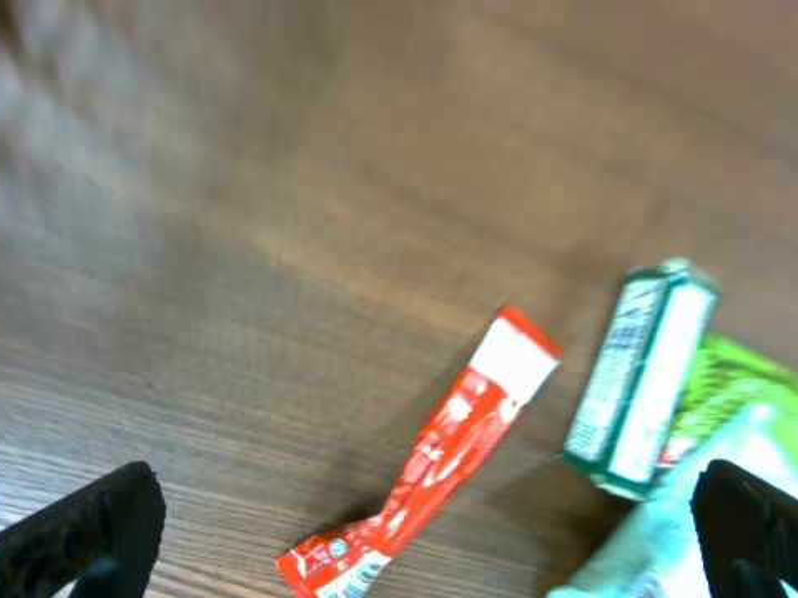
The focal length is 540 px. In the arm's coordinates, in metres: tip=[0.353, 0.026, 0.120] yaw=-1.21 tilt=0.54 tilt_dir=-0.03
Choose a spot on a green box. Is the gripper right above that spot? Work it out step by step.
Green box: at (620, 426)
Spot straight below the gripper: (356, 392)
Gap right in the image ≈ 0.104 m
Gap up in the image ≈ -0.013 m
Image right, in the arm's axes = (cos(yaw), sin(yaw)) = (cos(-1.21), sin(-1.21)) = (0.353, -0.936)
Image up, in the arm's axes = (-sin(yaw), cos(yaw)) = (0.936, 0.353)
Move = gap right · image right + gap up · image up = 0.104 · (0.353, -0.936) + (-0.013) · (0.936, 0.353) = (0.025, -0.102) m
New position = tip + move = (0.353, 0.026) + (0.025, -0.102) = (0.378, -0.076) m
Distance to move = √(0.025² + (-0.102)²) = 0.105 m
Lined up (within 0.02 m)? 0.105 ≥ 0.02, so no
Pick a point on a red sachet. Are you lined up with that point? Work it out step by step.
Red sachet: at (328, 567)
Spot straight below the gripper: (356, 392)
Gap right in the image ≈ -0.012 m
Gap up in the image ≈ -0.068 m
Image right, in the arm's axes = (cos(yaw), sin(yaw)) = (cos(-1.21), sin(-1.21)) = (0.353, -0.936)
Image up, in the arm's axes = (-sin(yaw), cos(yaw)) = (0.936, 0.353)
Move = gap right · image right + gap up · image up = -0.012 · (0.353, -0.936) + (-0.068) · (0.936, 0.353) = (-0.068, -0.013) m
New position = tip + move = (0.353, 0.026) + (-0.068, -0.013) = (0.285, 0.013) m
Distance to move = √((-0.068)² + (-0.013)²) = 0.069 m
Lined up (within 0.02 m)? 0.069 ≥ 0.02, so no
